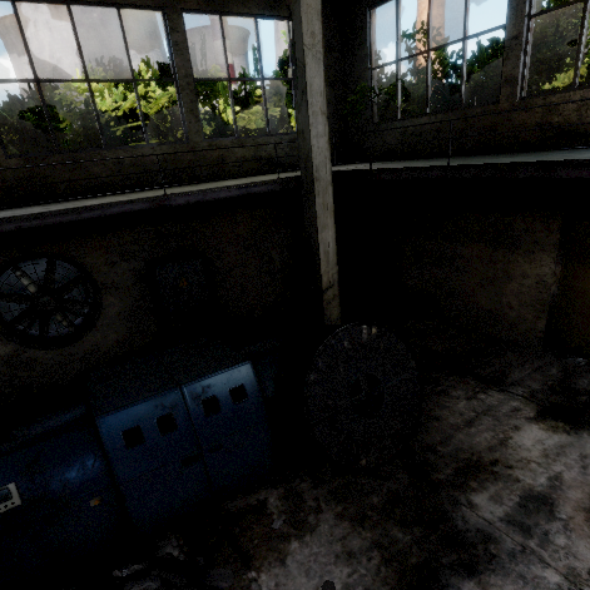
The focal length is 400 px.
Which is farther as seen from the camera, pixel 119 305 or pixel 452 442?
pixel 119 305

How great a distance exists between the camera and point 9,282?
12240 mm

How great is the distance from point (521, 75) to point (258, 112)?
8936 millimetres

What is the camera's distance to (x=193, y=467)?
514 cm

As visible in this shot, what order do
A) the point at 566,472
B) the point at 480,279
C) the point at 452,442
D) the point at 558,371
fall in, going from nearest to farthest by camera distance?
the point at 566,472, the point at 452,442, the point at 558,371, the point at 480,279

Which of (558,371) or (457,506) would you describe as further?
(558,371)

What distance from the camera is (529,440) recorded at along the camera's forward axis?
6.13m

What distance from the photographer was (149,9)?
8.94m

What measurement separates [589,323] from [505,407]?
283 centimetres

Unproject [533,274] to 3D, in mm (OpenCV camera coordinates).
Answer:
(4985, -376, 8485)

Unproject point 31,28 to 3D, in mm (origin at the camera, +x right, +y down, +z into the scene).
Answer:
(-40111, -40225, 64524)

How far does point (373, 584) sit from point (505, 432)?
136 inches

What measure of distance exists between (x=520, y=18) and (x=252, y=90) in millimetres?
9922

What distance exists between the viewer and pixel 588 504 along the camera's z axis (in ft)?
16.2

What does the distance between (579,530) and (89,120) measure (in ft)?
57.1

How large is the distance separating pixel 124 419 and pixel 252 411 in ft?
5.49

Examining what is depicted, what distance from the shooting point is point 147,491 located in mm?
4841

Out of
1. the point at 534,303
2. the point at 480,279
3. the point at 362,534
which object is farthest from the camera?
the point at 480,279

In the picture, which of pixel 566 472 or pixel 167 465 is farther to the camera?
pixel 566 472

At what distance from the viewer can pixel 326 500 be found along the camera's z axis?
5.39m

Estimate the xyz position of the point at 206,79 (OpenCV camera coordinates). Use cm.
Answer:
(-208, -498, 983)

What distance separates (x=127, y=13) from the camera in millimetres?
66511

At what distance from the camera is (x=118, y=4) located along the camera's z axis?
862 centimetres
